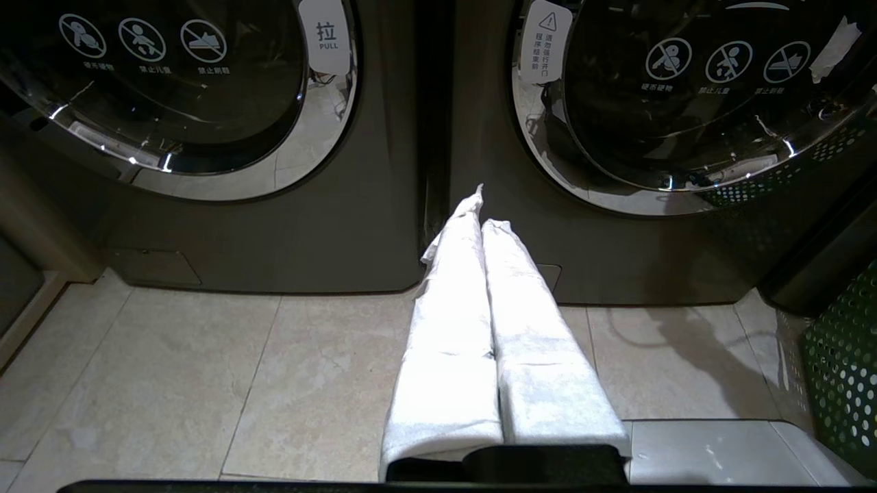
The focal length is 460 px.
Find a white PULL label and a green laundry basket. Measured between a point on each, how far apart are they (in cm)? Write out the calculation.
White PULL label: pixel (534, 55), depth ~ 56.9 cm
Green laundry basket: pixel (841, 334), depth ~ 81.5 cm
Gap in the image plane ~ 72.3 cm
Depth gap = 81.5 - 56.9 = 24.6 cm
Straight-line distance = sqrt(gap in the image plane**2 + depth gap**2) = sqrt(72.3**2 + 24.6**2) = 76.4 cm
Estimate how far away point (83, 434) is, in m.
0.815
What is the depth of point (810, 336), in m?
0.902
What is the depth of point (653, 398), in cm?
86.9
